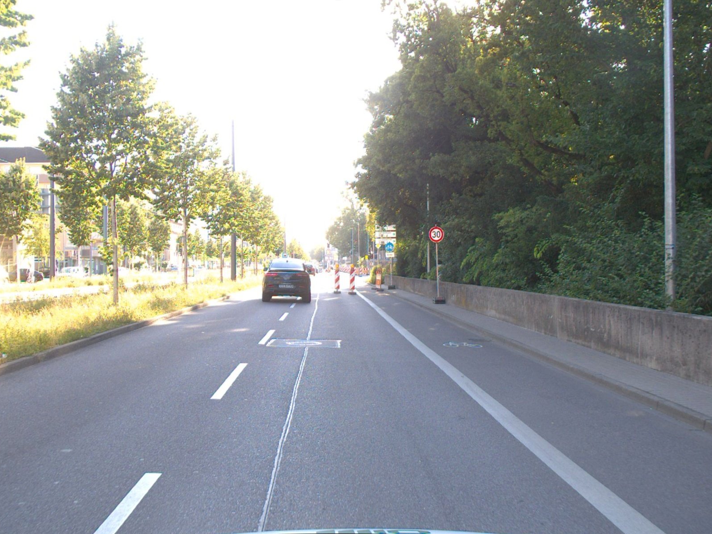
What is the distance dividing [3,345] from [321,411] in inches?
214

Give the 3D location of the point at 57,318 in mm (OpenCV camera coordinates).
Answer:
(-6122, 1010, 14568)

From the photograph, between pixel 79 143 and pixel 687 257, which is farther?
pixel 79 143

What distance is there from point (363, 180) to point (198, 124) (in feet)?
51.2

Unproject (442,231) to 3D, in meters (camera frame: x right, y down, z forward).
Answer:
(3.46, -1.38, 28.93)

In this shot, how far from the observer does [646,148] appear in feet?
44.0

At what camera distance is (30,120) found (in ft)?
34.3

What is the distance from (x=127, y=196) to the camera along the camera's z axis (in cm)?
1926

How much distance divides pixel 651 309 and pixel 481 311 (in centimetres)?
1159

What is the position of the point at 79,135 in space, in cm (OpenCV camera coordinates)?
(-724, -330, 1863)

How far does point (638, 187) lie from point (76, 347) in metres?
11.8

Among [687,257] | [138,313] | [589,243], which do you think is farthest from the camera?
[138,313]

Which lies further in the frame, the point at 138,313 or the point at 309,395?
the point at 138,313

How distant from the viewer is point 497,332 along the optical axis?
16.4m

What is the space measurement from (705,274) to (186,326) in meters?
11.3

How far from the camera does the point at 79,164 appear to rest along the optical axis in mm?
19393

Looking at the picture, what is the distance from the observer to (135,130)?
18.9m

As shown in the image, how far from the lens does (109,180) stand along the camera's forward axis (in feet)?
63.0

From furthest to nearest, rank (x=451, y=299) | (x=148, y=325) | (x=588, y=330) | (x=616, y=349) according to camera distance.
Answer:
(x=451, y=299) → (x=148, y=325) → (x=588, y=330) → (x=616, y=349)

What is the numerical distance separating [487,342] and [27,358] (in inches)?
357

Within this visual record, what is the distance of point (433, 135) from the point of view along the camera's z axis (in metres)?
32.3

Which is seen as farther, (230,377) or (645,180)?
(645,180)

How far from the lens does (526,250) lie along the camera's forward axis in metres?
20.4
